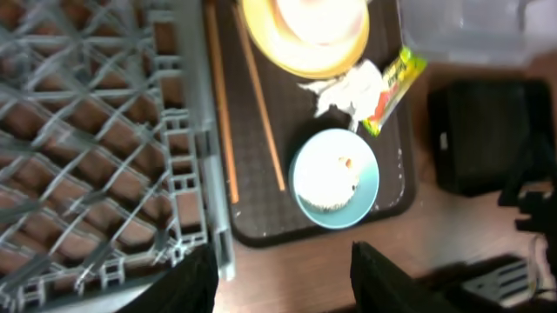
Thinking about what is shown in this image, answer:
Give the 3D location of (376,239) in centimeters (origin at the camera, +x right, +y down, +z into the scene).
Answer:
(14.1, 12.2, 41.7)

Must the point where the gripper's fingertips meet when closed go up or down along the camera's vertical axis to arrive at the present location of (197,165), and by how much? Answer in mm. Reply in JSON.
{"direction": "up", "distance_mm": 24}

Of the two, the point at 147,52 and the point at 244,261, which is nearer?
the point at 147,52

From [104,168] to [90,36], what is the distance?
135mm

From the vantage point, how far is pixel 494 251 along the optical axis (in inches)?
20.03

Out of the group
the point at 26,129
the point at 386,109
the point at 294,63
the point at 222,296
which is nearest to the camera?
the point at 26,129

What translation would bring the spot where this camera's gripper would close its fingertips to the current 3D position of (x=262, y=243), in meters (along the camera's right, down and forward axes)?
(-0.022, 0.075, 0.259)

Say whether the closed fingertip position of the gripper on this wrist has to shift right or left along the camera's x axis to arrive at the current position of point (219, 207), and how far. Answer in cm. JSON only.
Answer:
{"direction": "left", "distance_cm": 5.2}

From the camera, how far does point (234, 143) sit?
0.346 m

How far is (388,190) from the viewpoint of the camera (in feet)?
1.402

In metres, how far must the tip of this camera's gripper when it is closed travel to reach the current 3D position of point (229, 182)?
0.252

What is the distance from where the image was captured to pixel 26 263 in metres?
0.269

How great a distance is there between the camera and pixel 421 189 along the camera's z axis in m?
0.452

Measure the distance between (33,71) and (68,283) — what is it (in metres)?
0.211

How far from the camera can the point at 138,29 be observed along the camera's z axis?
303 millimetres

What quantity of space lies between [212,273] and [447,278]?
1.661 feet

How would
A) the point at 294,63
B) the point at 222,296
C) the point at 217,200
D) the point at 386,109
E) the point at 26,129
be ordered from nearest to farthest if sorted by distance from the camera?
the point at 217,200 → the point at 26,129 → the point at 222,296 → the point at 294,63 → the point at 386,109

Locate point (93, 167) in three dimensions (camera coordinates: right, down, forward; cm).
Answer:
(-19.5, 1.1, 29.1)

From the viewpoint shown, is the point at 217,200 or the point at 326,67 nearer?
the point at 217,200

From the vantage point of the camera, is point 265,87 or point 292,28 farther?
point 265,87

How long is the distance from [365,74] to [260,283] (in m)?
0.313

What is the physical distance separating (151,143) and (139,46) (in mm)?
105

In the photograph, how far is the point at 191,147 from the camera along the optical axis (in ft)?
1.036

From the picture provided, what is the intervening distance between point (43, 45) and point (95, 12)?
0.197ft

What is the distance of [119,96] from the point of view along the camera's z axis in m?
0.296

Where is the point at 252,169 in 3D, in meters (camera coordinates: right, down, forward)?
(-0.035, 0.016, 0.353)

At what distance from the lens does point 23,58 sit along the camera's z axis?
26.8 centimetres
